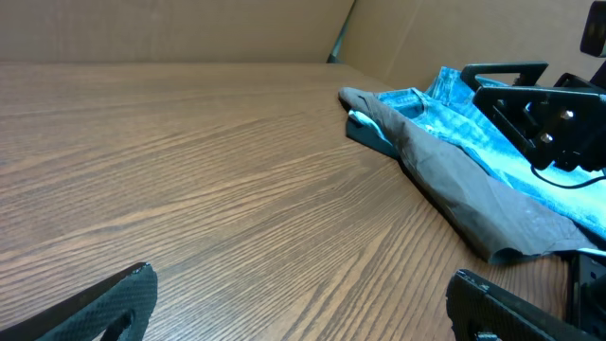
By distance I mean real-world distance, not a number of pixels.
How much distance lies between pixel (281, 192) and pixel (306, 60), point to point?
Just about 676 mm.
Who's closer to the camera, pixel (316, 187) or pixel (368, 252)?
That's pixel (368, 252).
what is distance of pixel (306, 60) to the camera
About 949 mm from the camera.
